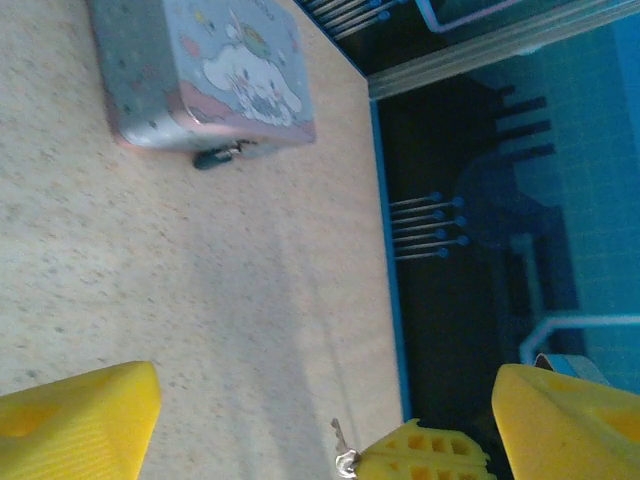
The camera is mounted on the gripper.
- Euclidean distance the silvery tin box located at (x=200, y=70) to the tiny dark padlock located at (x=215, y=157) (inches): 3.5
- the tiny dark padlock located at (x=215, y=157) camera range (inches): 13.0
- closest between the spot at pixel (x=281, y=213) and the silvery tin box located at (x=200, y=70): silvery tin box located at (x=200, y=70)
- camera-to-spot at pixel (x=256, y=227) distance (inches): 16.0
